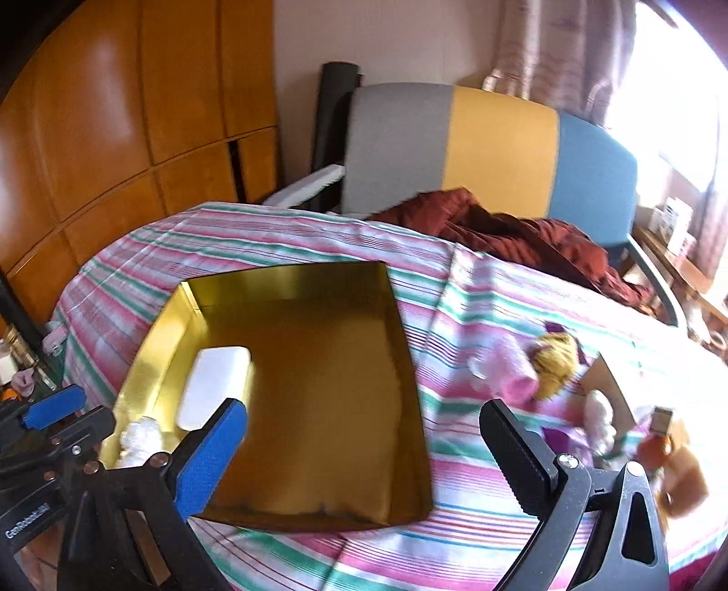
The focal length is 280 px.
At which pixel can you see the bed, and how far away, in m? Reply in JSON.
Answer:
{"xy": [478, 537], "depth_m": 0.154}

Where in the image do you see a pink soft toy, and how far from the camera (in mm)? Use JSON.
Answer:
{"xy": [505, 373], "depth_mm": 227}

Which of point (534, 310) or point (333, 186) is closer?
point (534, 310)

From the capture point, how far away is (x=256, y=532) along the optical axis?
160 millimetres

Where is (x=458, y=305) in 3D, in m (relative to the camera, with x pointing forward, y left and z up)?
(0.361, -0.129, 0.019)

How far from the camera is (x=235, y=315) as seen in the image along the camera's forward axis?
34.2cm

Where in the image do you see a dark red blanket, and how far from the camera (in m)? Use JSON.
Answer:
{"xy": [523, 232], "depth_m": 0.503}

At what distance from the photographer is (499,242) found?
50.1cm

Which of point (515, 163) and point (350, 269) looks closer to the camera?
point (350, 269)

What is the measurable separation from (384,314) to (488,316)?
136mm

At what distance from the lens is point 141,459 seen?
0.17 m

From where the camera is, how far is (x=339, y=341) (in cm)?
30.9

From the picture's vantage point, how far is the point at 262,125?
105.7 cm

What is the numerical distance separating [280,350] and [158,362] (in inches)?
6.00

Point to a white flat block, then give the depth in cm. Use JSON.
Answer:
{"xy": [214, 387], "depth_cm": 23.7}

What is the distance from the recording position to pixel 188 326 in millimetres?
327

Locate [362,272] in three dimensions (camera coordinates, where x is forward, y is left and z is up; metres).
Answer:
(0.334, 0.000, 0.056)

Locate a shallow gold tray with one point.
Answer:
(401, 364)

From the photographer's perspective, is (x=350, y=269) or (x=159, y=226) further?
(x=159, y=226)

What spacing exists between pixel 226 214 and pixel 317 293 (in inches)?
17.44

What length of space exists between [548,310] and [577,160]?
2.429ft

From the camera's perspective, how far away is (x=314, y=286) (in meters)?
0.35
